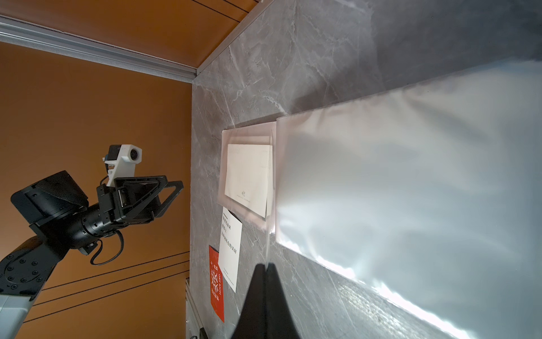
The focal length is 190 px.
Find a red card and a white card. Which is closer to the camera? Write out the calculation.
Red card: pixel (217, 283), depth ≈ 46.6 cm
White card: pixel (230, 230), depth ≈ 39.7 cm
Compare the depths: 39.7 < 46.6
Closer: white card
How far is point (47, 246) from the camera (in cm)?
29.4
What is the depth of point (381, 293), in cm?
14.4
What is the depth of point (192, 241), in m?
0.67
